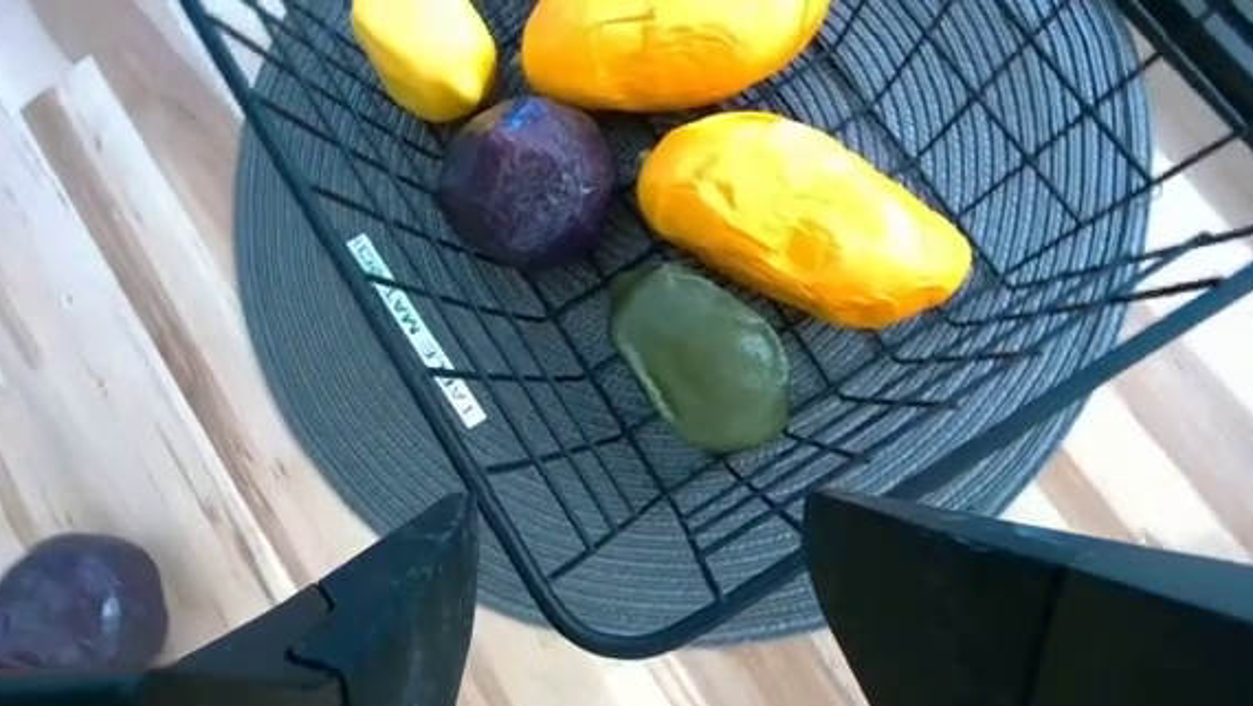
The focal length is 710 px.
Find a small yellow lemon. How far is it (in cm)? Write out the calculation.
Position in the image: (427, 51)
Edges: (372, 61), (495, 61)
Size in the image = 495 - 372 = 123 px
Physical size ≈ 4.8 cm
Depth = focal length * physical size / size in the image = 710 * 4.8 / 123 = 27.7 cm
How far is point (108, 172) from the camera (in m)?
0.331
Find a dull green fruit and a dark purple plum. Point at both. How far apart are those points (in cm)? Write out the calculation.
Dull green fruit: pixel (702, 357), depth ≈ 24.3 cm
Dark purple plum: pixel (526, 177), depth ≈ 24.8 cm
Offset across the image ≈ 8.7 cm
Depth offset = 24.8 - 24.3 = 0.5 cm
Total distance = sqrt(offset across the image^2 + depth offset^2) = sqrt(8.7^2 + 0.5^2) = 8.7 cm
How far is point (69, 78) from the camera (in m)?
0.339
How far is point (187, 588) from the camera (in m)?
0.304
